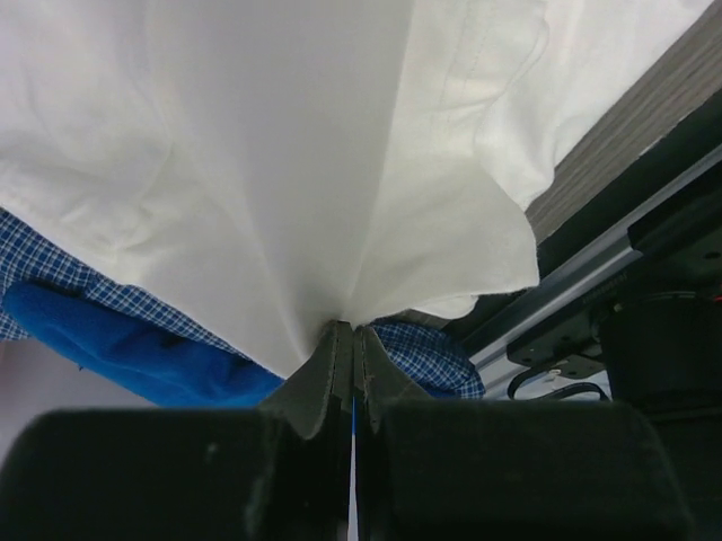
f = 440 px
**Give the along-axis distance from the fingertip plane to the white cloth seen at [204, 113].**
7.2 cm along the approach axis.

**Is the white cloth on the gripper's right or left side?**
Looks like left.

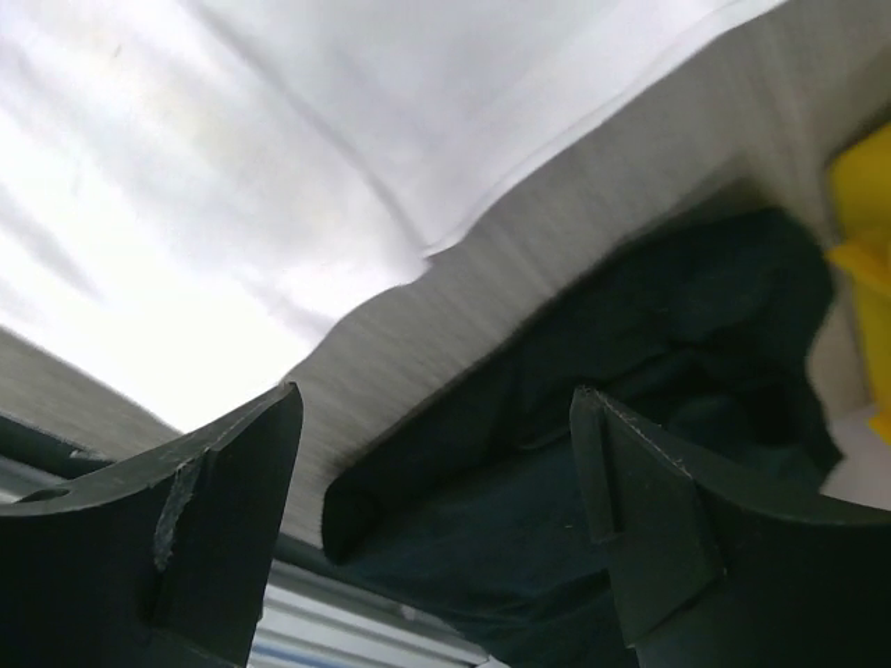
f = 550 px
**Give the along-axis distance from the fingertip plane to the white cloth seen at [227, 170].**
6.1 cm along the approach axis.

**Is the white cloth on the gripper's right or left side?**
Looks like left.

